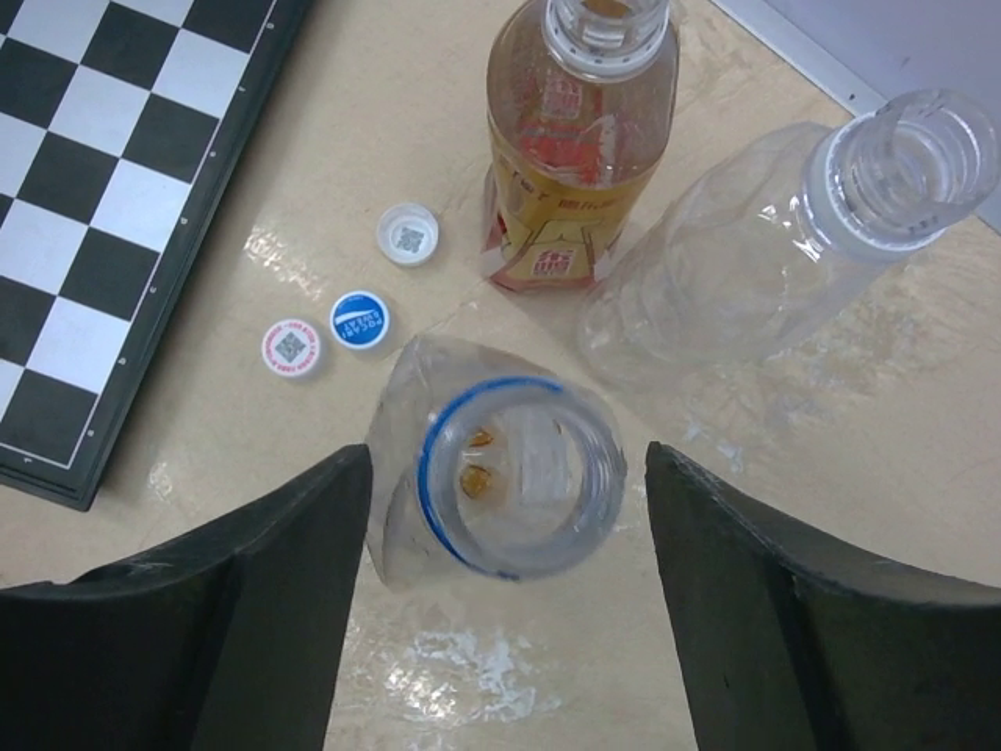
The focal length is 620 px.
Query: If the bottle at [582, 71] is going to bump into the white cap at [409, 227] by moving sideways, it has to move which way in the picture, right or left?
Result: left
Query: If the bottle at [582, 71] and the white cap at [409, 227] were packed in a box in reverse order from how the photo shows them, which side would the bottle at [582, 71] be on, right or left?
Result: left
